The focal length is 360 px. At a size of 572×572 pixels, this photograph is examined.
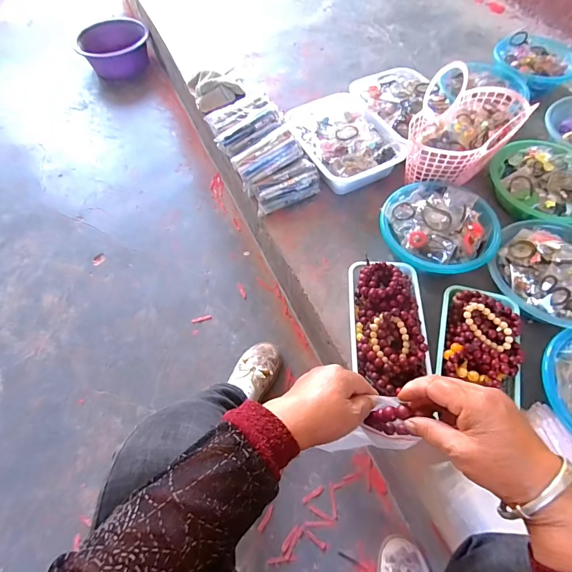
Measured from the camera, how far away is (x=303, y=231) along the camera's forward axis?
0.816 metres

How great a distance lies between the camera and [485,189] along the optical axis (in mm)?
865

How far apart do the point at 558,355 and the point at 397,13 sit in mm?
1335

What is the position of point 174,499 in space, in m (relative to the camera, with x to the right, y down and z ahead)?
(-0.084, 0.160, 0.269)

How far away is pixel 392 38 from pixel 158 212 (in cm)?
98.9

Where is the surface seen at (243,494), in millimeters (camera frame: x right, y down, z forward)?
(-33, 162, 277)

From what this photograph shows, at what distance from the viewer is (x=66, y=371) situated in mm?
844

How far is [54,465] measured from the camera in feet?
2.470

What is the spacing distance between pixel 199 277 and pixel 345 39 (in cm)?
96.0

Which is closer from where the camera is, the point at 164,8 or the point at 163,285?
the point at 163,285

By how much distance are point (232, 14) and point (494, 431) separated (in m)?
1.599

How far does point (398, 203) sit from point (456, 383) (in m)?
0.518

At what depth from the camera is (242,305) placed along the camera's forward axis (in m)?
0.923

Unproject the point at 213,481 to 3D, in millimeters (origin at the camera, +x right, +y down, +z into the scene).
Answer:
(-56, 150, 274)

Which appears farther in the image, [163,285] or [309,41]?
[309,41]

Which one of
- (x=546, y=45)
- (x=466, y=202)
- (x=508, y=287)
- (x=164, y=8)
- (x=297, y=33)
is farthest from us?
(x=164, y=8)

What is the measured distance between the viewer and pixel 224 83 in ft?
3.413

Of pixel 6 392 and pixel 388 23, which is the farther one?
pixel 388 23

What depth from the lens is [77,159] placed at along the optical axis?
1.181m

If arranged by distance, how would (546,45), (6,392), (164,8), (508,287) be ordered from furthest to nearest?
1. (164,8)
2. (546,45)
3. (6,392)
4. (508,287)

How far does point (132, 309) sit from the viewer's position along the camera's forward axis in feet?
3.001

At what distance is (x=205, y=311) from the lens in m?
0.913

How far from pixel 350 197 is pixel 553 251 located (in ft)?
1.378
